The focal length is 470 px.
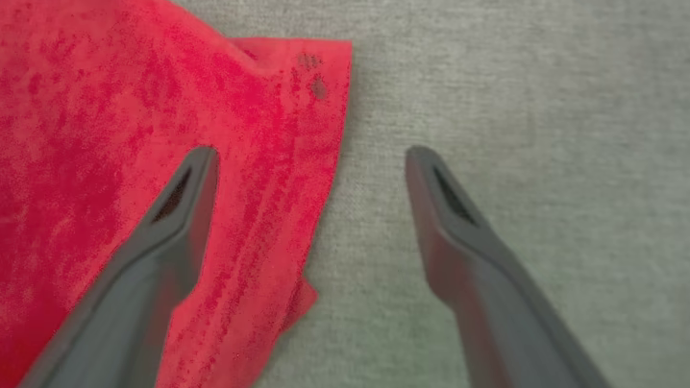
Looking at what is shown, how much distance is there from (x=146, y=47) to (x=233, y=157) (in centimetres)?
3.9

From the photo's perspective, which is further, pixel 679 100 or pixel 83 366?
pixel 679 100

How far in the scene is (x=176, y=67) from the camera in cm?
12.5

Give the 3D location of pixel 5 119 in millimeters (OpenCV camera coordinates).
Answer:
(-81, -17, 103)

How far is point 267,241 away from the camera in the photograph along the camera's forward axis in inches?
5.03

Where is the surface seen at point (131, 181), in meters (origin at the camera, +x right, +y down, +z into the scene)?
(-0.059, -0.003, 0.125)

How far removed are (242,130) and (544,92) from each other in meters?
0.09

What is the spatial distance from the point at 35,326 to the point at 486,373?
0.11 m

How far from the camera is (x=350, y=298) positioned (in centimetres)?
12.9

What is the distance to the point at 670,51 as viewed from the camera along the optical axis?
5.46 inches

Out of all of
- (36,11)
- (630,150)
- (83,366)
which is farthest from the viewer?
(630,150)

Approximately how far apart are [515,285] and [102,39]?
4.52 inches

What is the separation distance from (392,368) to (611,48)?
0.11m

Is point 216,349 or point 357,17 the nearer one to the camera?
point 216,349

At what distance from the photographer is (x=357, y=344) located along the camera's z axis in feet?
0.42

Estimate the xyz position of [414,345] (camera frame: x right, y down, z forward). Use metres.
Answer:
(0.017, 0.038, 0.127)

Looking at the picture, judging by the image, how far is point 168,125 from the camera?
12.6cm

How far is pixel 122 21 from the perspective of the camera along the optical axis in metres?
0.12

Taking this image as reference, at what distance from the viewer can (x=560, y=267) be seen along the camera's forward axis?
12.9 centimetres

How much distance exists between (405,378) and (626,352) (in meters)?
0.06

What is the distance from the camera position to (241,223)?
5.04 inches

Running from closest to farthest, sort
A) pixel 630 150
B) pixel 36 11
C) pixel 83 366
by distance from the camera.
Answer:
pixel 83 366, pixel 36 11, pixel 630 150
